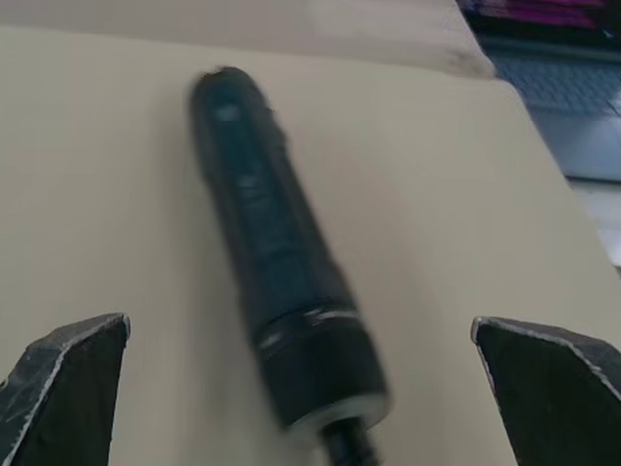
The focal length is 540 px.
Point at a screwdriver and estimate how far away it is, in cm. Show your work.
Position in the image: (280, 265)
Edges: (253, 352), (358, 312)
Apparent span = √((358 - 253)² + (352 - 312)²) = 112 px
Physical span ≈ 3.3 cm
Depth = focal length · physical span / apparent span = 540 · 3.3 / 112 = 15.9 cm
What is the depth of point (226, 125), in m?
0.204
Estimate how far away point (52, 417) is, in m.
0.067
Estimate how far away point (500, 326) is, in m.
0.093
